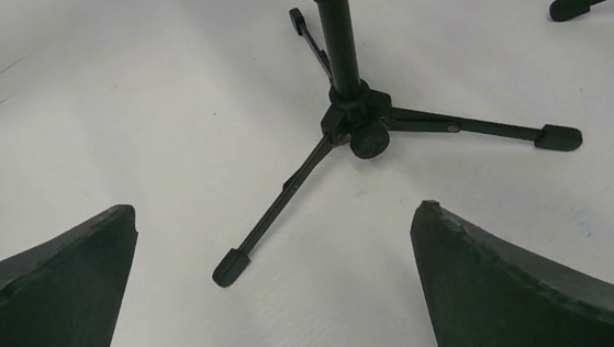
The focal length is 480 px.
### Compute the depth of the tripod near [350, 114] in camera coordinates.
about 10.0 inches

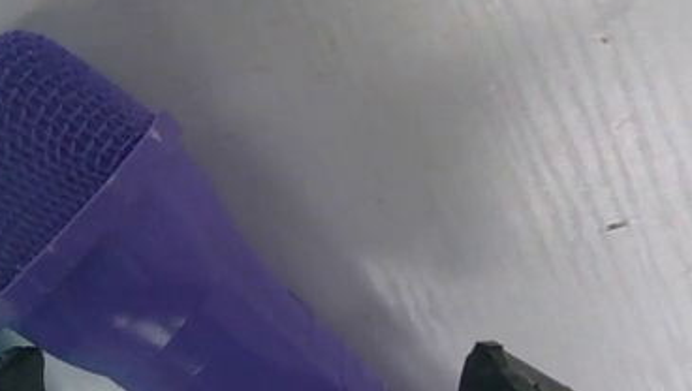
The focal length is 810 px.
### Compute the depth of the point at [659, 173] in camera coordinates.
about 6.7 inches

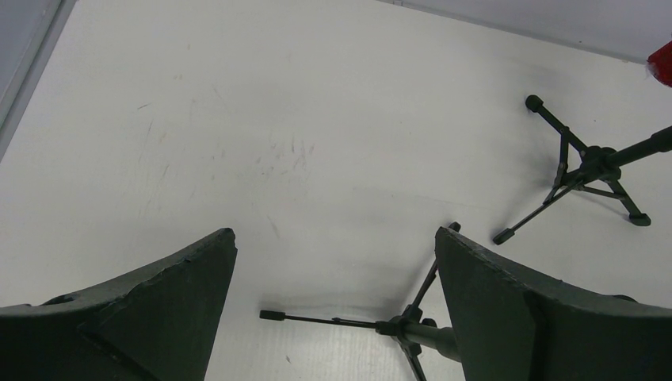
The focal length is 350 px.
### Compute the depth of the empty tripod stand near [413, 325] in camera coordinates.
about 11.1 inches

